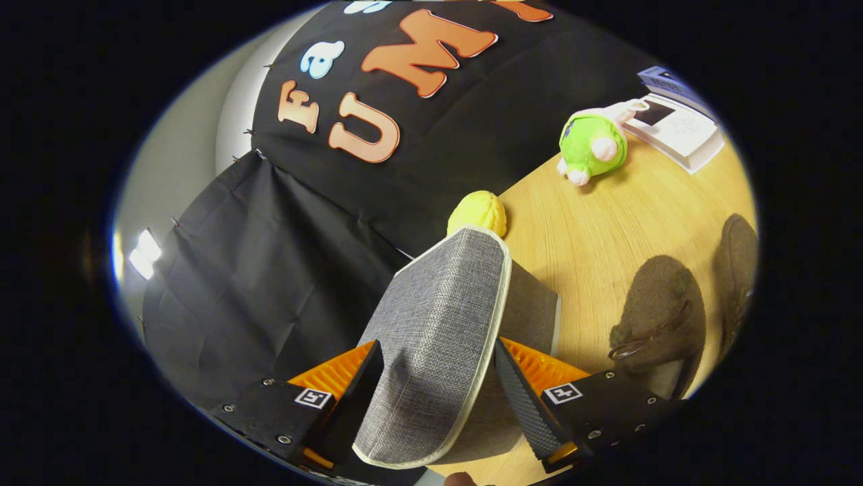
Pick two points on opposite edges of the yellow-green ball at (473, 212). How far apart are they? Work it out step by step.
Real span ≈ 12.1 cm
Opposite edges: (452, 212), (505, 214)
Span in the image = √((505 - 452)² + (214 - 212)²) = 53 px
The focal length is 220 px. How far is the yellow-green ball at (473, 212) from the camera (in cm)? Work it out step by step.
Depth = focal length · real span / span in the image = 220 · 12.1 / 53 = 50.2 cm
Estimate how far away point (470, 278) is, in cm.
15.8
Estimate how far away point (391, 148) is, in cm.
70.3
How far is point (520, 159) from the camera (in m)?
0.598
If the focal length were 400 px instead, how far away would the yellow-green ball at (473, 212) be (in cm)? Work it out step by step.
Depth = focal length · real span / span in the image = 400 · 12.1 / 53 = 91.3 cm
